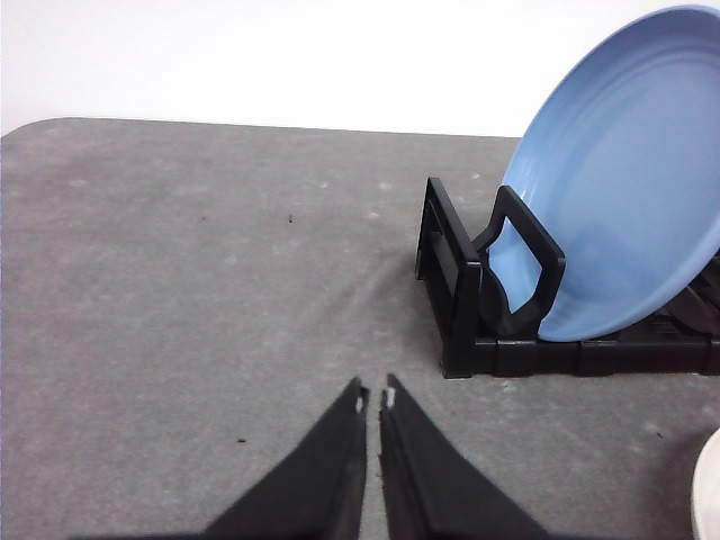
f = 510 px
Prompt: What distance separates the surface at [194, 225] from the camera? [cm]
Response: 44.5

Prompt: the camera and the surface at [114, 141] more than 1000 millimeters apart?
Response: no

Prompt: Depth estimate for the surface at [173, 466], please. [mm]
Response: 240

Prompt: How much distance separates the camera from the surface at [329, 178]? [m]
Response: 0.561

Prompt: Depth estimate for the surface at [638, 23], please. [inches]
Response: 12.0

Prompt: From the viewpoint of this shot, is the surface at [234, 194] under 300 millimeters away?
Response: no

